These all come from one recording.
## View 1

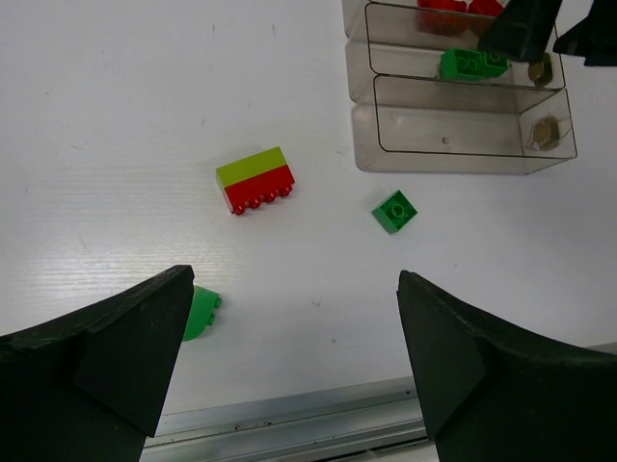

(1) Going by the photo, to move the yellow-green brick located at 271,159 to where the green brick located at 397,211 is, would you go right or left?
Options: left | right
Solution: right
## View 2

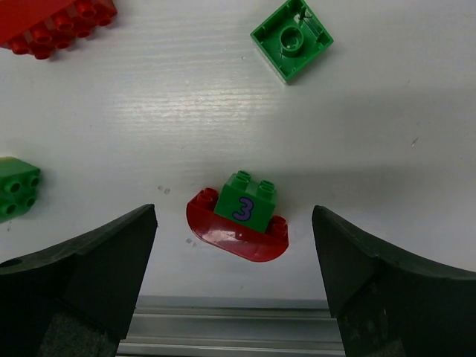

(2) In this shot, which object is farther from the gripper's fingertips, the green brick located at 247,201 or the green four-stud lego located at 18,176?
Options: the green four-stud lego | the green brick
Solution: the green four-stud lego
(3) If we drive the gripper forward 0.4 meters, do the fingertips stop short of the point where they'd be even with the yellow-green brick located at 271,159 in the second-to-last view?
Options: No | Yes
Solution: No
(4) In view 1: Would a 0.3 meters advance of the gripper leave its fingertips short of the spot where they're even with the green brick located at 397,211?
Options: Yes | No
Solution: No
